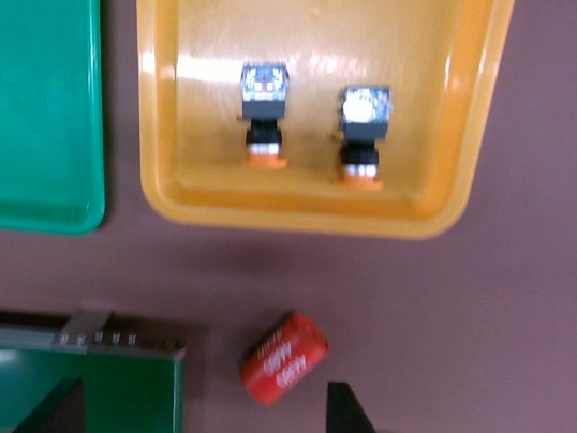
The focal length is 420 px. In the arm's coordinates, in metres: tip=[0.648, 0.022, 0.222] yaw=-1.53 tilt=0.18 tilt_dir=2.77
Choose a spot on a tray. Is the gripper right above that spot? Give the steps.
Tray: pixel (428, 40)
Going straight down, the gripper lands at: (239, 237)
Error right in the image: about 0.149 m
Error up in the image: about 0.163 m
Image right, in the arm's axes = (cos(yaw), sin(yaw)) = (cos(-1.53), sin(-1.53)) = (0.041, -0.999)
Image up, in the arm's axes = (-sin(yaw), cos(yaw)) = (0.999, 0.041)
Move = error right * image right + error up * image up = 0.149 * (0.041, -0.999) + 0.163 * (0.999, 0.041) = (0.169, -0.142) m
Goal = tip + move = (0.648, 0.022) + (0.169, -0.142) = (0.817, -0.120) m
Distance to move = sqrt(0.169^2 + (-0.142)^2) = 0.221 m
Lined up (within 0.02 m)? 0.221 >= 0.02, so no
